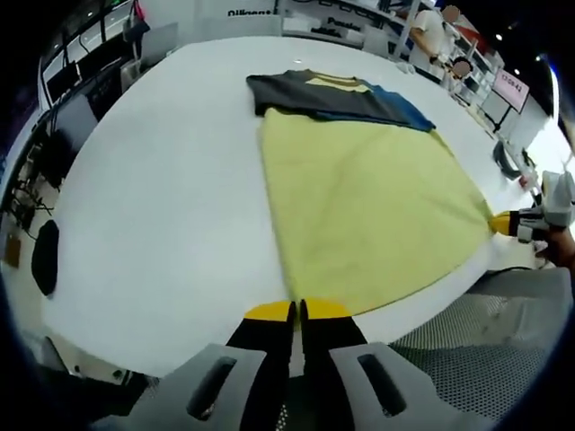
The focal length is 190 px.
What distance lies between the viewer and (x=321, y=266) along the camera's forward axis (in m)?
0.14

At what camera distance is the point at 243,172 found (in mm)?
174

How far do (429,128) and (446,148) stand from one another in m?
0.05

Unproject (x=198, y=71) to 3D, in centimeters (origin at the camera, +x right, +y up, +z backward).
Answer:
(-22.3, 34.3, -31.4)

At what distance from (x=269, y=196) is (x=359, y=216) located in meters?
0.08

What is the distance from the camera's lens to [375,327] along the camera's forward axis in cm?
12.0

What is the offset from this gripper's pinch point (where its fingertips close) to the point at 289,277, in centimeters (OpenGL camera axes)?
(0.1, 0.6, -0.9)

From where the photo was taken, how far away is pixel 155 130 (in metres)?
0.20

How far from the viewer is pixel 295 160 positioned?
187 millimetres

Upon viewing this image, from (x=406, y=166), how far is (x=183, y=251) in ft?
0.88

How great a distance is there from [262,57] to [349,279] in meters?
0.55

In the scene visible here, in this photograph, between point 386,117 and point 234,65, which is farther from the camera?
point 234,65

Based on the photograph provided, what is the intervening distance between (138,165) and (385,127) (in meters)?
0.35

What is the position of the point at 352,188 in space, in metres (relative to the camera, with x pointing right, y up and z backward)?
(0.060, 0.027, -0.180)

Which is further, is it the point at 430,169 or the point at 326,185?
the point at 430,169

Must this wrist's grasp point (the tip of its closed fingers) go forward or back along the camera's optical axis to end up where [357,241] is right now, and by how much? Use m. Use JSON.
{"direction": "forward", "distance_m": 0.029}

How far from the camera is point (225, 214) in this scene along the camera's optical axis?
151mm

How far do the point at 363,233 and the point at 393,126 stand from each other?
0.734 ft

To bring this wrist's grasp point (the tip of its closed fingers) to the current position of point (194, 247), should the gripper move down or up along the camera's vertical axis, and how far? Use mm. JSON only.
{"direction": "up", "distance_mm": 26}

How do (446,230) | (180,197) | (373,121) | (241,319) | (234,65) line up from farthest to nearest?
(234,65) → (373,121) → (446,230) → (180,197) → (241,319)

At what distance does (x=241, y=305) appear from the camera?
119mm

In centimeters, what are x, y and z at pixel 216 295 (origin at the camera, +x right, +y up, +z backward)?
(-5.4, -5.7, -12.0)

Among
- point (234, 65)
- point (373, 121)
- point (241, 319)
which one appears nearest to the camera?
point (241, 319)

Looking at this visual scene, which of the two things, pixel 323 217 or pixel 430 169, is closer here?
pixel 323 217

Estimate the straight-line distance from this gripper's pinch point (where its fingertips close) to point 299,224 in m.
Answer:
0.05

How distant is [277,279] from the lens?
131mm

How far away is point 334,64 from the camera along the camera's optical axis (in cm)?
42.2
